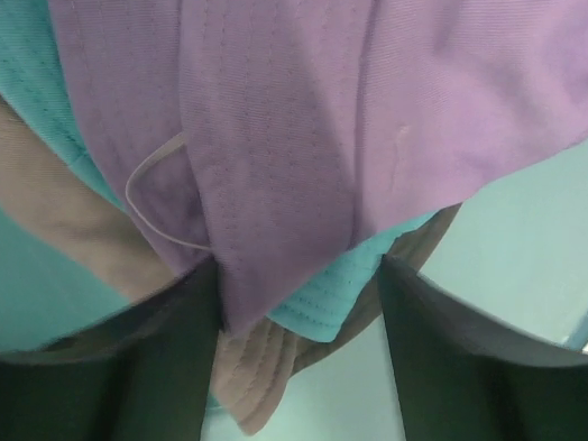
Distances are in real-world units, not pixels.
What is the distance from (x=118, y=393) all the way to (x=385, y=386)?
0.651ft

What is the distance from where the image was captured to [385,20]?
0.114m

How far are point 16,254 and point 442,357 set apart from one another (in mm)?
161

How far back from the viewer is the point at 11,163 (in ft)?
0.477

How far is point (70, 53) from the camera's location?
4.78 inches

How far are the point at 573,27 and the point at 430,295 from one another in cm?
8.6

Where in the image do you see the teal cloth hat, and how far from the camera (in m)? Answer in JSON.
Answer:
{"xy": [328, 303], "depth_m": 0.156}

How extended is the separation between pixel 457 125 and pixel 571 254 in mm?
163

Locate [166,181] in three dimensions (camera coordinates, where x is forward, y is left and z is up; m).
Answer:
(0.134, 0.039, 0.012)

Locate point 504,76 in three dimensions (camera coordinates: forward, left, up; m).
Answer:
(0.122, -0.060, 0.041)

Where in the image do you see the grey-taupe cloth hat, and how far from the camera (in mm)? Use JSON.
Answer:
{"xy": [42, 219], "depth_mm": 154}

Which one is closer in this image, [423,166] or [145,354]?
[145,354]

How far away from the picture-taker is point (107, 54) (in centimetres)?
12.2

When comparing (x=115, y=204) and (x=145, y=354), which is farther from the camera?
(x=115, y=204)

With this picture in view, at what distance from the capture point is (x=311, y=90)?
119 mm

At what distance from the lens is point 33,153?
0.147 metres

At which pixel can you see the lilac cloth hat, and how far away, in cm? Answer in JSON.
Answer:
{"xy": [389, 73], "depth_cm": 11.9}

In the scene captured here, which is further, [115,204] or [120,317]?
[115,204]

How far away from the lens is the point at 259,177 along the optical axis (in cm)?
12.7

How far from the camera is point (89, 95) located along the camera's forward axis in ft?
0.413
